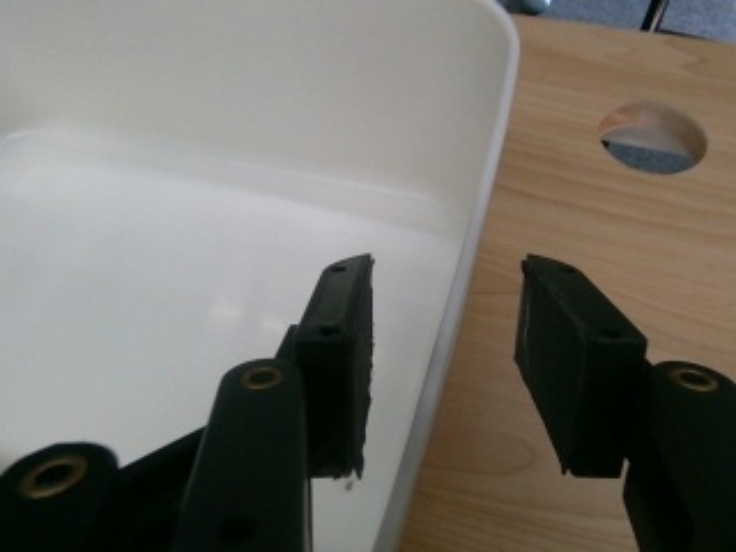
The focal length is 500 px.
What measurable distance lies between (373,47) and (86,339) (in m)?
0.166

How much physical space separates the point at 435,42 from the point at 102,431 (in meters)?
0.189

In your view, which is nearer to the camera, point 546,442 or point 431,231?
point 546,442

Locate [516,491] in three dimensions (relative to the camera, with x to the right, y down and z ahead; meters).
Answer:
(0.049, 0.070, 0.160)

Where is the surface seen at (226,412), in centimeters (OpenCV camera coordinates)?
(-1.8, 1.8, 6.5)

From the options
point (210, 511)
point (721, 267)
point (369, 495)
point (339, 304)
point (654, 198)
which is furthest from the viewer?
point (654, 198)

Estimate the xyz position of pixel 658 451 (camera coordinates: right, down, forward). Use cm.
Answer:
(3.9, 2.3, 6.4)

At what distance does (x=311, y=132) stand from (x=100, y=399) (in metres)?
0.140

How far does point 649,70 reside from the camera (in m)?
0.259

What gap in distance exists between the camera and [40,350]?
212mm

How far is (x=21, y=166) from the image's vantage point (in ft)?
0.880

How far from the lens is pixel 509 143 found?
242 millimetres

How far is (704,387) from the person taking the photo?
2.58 inches

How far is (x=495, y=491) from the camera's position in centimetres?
16.1

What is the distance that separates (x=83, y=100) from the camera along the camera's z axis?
25.9 centimetres

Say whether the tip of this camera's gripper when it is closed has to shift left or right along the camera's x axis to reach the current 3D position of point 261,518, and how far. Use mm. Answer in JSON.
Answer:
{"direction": "left", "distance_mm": 26}

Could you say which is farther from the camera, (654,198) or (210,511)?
(654,198)

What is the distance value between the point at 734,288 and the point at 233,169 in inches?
8.92

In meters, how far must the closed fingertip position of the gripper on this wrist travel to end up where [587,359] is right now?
0.043

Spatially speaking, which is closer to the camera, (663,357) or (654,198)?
(663,357)

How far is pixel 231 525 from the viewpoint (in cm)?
5.0

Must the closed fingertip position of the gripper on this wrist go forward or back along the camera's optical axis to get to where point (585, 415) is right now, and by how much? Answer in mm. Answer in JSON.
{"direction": "back", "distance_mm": 36}

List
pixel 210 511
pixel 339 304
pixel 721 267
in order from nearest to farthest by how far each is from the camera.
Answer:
pixel 210 511, pixel 339 304, pixel 721 267

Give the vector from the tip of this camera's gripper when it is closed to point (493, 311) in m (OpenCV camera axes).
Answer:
(0.034, 0.008, 0.083)

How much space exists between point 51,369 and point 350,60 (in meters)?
0.172

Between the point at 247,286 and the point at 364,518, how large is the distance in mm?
104

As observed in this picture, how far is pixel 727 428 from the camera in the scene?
0.190ft
